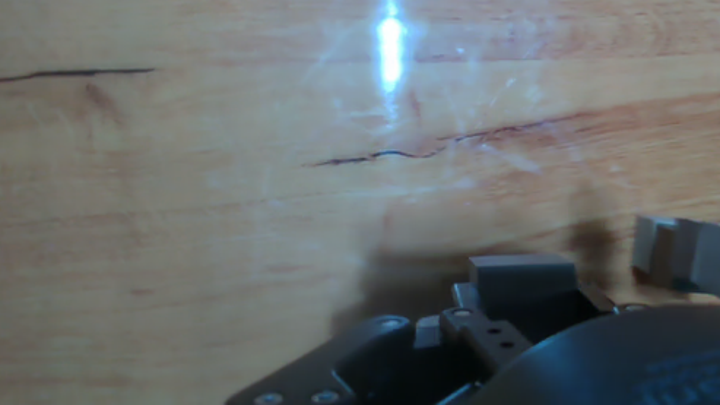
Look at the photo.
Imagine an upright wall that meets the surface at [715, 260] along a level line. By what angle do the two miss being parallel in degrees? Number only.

1

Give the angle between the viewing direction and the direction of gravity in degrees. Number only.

7

